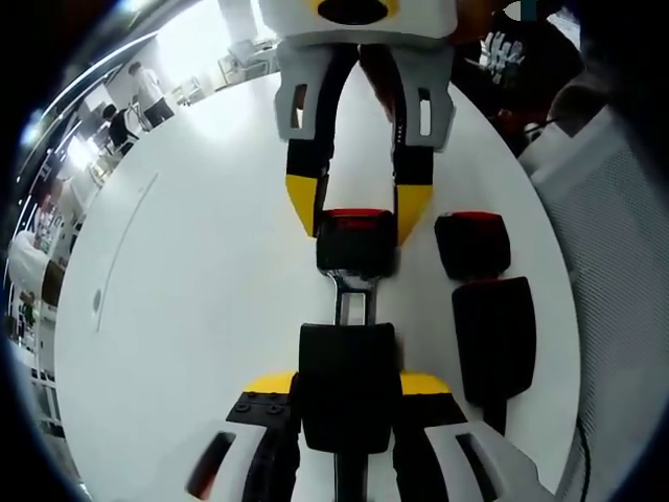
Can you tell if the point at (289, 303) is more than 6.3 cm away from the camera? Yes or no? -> yes
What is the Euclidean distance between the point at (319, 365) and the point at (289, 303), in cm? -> approx. 5.6 cm
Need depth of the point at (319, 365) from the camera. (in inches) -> approx. 4.0 in
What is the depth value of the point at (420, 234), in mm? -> approx. 160 mm
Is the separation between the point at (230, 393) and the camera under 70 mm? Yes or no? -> no
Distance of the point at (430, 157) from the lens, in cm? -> approx. 10.9 cm
